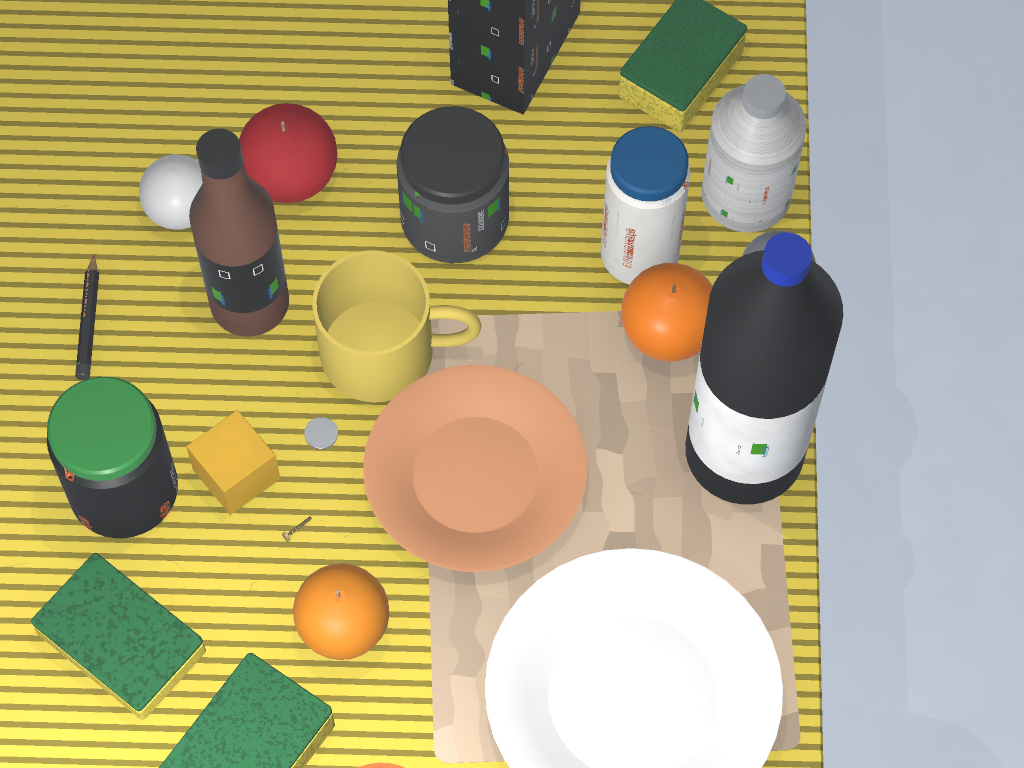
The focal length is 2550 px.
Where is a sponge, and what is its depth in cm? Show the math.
Pixel: (119, 636)
Opposite edges: (61, 587), (177, 683)
Size in the image = sqrt((177 - 61)^2 + (683 - 587)^2) = 151 px
True size: about 10.8 cm
Depth = focal length * true size / size in the image = 2550 * 10.8 / 151 = 182.4 cm
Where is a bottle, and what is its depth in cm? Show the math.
Pixel: (762, 371)
Opposite edges: (699, 357), (826, 378)
Size in the image = sqrt((826 - 699)^2 + (378 - 357)^2) = 129 px
True size: about 8.6 cm
Depth = focal length * true size / size in the image = 2550 * 8.6 / 129 = 170.0 cm
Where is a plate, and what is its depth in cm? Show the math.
Pixel: (633, 669)
Opposite edges: (489, 658), (777, 658)
Size in the image = 777 - 489 = 288 px
True size: about 20.1 cm
Depth = focal length * true size / size in the image = 2550 * 20.1 / 288 = 178.0 cm
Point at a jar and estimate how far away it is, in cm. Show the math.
Pixel: (453, 184)
Opposite edges: (453, 106), (453, 262)
Size in the image = 262 - 106 = 156 px
True size: about 12.3 cm
Depth = focal length * true size / size in the image = 2550 * 12.3 / 156 = 201.1 cm
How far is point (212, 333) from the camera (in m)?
1.913
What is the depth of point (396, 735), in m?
1.784
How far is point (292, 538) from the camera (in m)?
1.845
